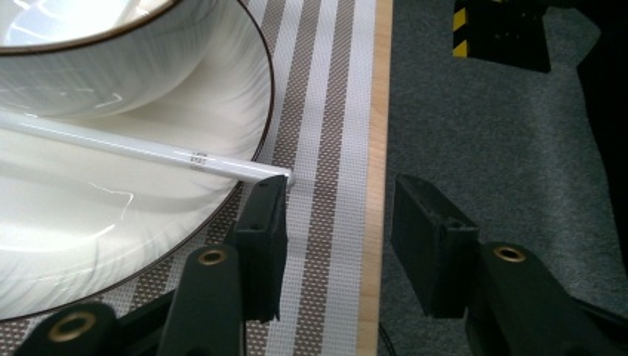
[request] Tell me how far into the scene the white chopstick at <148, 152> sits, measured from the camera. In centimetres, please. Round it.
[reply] 12 cm.
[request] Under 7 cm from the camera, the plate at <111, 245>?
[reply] No.
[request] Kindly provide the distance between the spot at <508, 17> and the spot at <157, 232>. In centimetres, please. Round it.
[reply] 144 cm.
